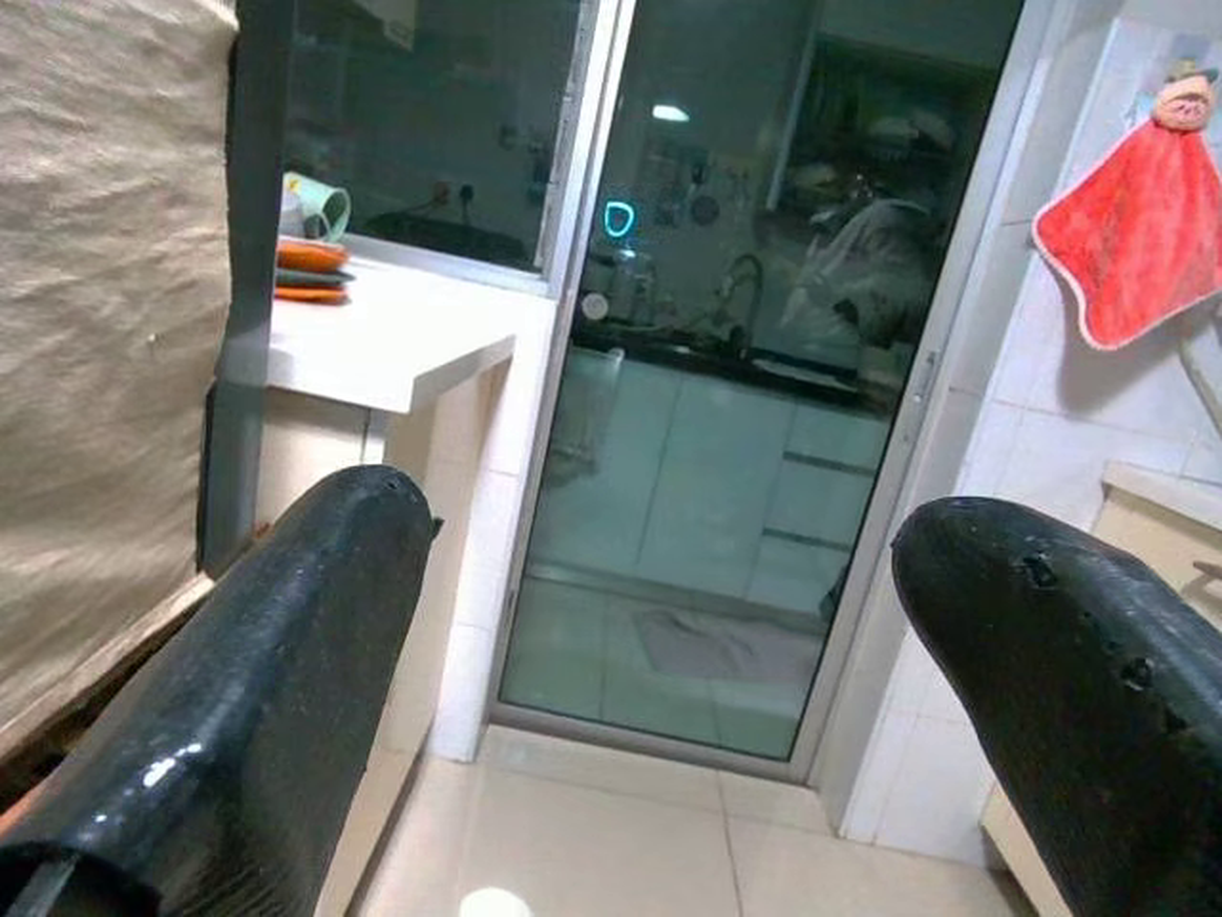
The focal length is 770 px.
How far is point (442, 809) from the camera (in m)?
1.130
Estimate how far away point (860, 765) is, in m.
1.173
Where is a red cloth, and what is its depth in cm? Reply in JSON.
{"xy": [1138, 222], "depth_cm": 90.4}
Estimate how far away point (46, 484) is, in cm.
33.0
